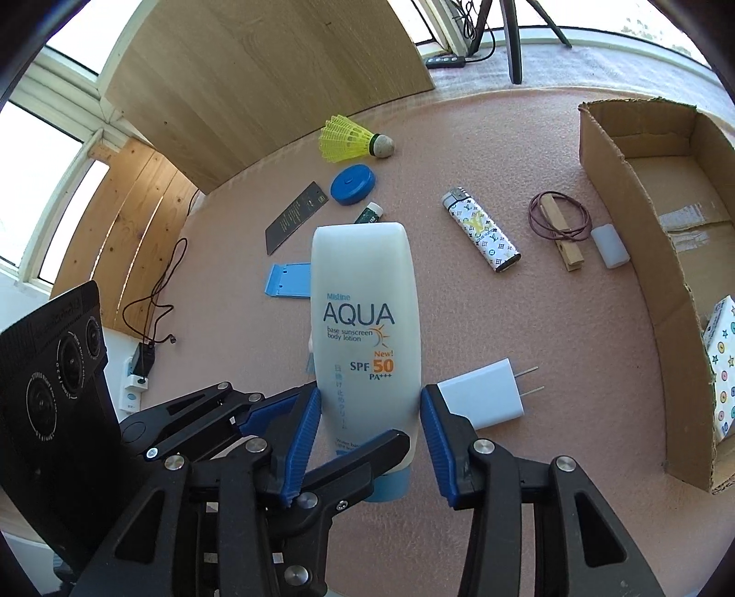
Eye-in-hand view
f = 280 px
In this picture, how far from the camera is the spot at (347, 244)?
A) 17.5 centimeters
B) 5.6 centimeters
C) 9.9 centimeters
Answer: C
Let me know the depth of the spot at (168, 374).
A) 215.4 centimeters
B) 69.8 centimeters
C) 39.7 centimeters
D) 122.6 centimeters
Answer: C
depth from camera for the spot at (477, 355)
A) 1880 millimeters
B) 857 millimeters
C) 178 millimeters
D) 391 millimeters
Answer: C
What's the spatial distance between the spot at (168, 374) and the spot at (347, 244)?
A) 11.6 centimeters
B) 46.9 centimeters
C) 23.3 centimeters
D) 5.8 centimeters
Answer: B
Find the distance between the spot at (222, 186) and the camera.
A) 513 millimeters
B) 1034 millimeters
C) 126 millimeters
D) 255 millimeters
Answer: A
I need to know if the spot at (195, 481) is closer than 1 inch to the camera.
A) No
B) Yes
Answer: A
